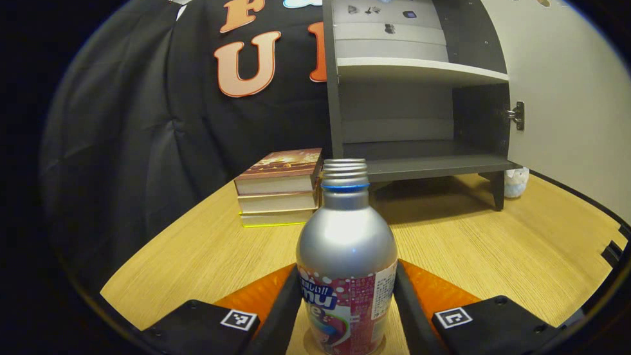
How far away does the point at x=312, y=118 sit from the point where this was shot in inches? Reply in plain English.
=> 28.4 inches.
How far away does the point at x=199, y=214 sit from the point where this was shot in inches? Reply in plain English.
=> 20.0 inches.
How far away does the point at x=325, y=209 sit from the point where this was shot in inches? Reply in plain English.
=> 4.5 inches.
